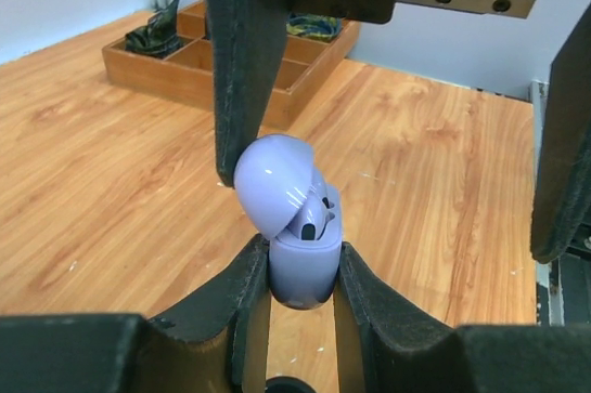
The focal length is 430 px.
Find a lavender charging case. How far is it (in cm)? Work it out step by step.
Position in the image: (274, 169)
Edges: (267, 136), (326, 300)
Span in pixels = √((326 − 267)² + (300 − 136)²) = 174 px
Actual span ≈ 4.9 cm
Depth = focal length × actual span / span in pixels = 430 × 4.9 / 174 = 12.1 cm
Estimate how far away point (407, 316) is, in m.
0.080
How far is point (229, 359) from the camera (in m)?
0.067
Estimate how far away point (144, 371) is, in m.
0.040
